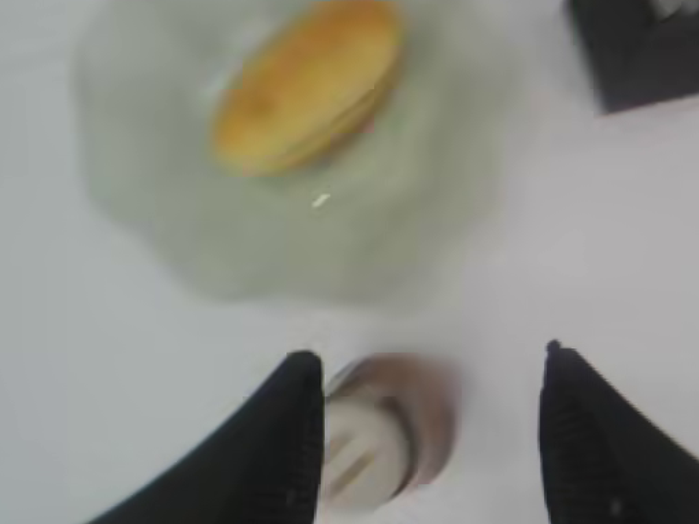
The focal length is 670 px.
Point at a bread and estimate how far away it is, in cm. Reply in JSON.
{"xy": [318, 81], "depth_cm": 29.5}
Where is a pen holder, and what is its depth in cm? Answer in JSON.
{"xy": [647, 61], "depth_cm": 30.2}
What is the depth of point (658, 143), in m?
0.35
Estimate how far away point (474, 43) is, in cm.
33.9
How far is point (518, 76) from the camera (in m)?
0.37
